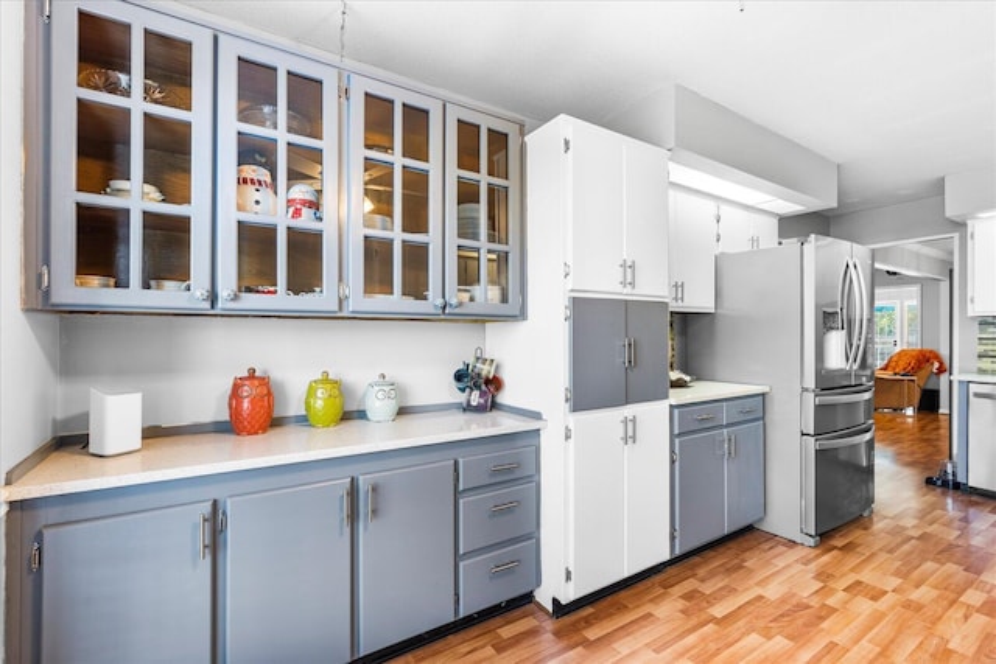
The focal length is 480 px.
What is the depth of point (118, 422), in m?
1.543
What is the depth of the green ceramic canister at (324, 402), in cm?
204.7
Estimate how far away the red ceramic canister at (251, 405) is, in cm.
187.5
